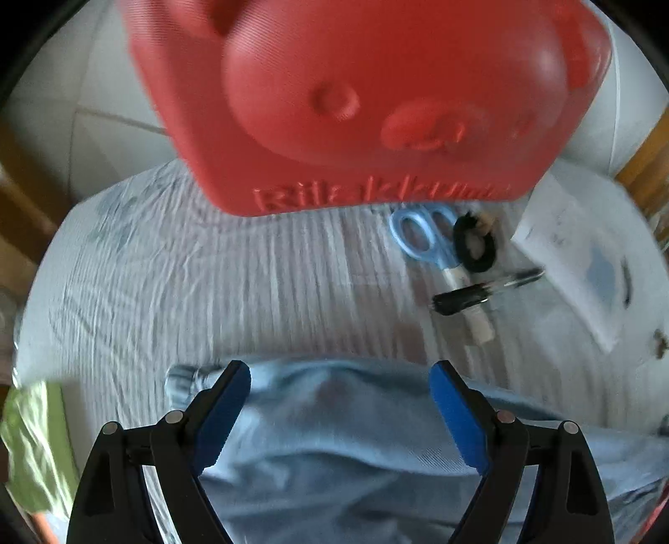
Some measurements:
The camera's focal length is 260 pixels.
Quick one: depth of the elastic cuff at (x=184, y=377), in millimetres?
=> 148 millimetres
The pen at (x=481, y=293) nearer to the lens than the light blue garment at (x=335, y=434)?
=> Nope
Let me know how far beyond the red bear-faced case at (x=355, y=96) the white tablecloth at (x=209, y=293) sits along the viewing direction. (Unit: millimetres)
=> 67 millimetres
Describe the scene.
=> A red Rilakkuma bear-faced case sits at the far side of a surface with a wrinkled pale cover. Blue-handled scissors, a black ring-shaped item, a pen-like object and a white packet lie near it. Blue fabric is bunched up close to the black gripper jaws, and something shiny and green is at the left edge.
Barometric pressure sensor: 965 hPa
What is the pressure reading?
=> 965 hPa
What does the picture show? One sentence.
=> A robot gripper's two jaws hover over blue fabric on a covered surface, with a red bear-faced case and a few small items beyond.
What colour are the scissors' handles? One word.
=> Blue
